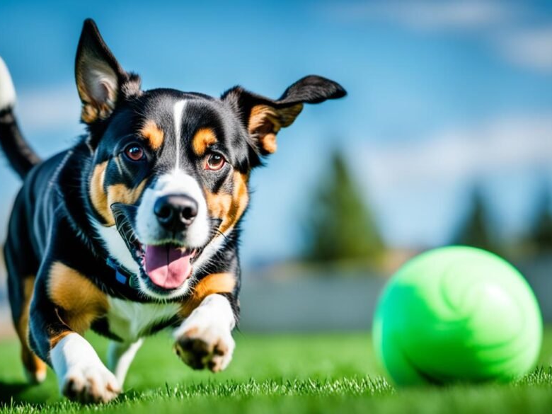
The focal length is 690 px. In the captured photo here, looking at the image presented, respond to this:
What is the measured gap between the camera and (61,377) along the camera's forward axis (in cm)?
327

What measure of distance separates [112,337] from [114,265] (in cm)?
63

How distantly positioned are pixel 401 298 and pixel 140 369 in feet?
14.8

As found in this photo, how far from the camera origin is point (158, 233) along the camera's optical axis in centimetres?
356

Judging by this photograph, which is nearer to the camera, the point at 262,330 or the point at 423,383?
the point at 423,383

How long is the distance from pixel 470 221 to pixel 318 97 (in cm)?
3342

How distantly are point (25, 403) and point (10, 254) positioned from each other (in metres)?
1.56

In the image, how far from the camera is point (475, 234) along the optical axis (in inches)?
1398

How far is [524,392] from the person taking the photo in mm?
2999

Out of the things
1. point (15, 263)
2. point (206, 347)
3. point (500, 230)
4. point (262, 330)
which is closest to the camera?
point (206, 347)

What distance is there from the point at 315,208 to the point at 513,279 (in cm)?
3492

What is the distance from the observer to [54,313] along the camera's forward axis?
12.6ft

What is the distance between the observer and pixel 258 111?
4547 mm

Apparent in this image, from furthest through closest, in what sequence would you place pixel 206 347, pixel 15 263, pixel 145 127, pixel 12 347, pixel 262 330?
pixel 262 330
pixel 12 347
pixel 15 263
pixel 145 127
pixel 206 347

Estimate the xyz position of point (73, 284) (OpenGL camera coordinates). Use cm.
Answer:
(-115, -44, -393)

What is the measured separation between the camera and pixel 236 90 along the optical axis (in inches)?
176

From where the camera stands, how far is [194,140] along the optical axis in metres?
3.92

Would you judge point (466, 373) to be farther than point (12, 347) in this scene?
No

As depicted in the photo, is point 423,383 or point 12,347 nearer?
point 423,383

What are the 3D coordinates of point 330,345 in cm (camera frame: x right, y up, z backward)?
(99, -250, -1250)

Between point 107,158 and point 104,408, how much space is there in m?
1.42

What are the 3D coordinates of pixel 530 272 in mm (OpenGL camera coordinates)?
(7803, -1997, -21227)

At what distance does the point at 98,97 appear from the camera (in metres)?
4.30
